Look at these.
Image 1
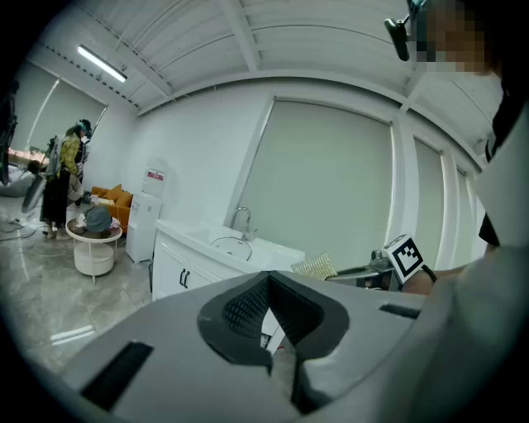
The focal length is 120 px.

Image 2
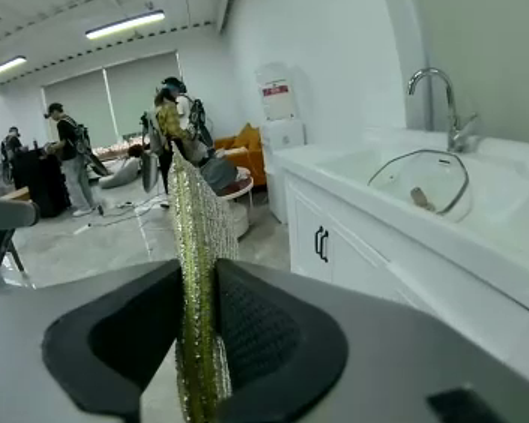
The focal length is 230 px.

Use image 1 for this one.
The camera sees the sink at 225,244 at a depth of 97 cm.
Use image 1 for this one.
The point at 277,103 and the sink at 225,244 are 186 cm apart.
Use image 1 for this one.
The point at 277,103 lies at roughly 139 cm from the camera.
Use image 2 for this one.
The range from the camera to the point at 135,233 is 213 cm.
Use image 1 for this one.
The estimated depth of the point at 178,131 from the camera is 153 cm.
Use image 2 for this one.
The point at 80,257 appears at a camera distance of 171 cm.
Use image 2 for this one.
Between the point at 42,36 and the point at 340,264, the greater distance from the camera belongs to the point at 42,36.
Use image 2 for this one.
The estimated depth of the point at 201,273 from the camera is 10 cm.
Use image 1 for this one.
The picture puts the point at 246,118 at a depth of 124 cm.
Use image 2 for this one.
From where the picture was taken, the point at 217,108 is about 383 cm away.
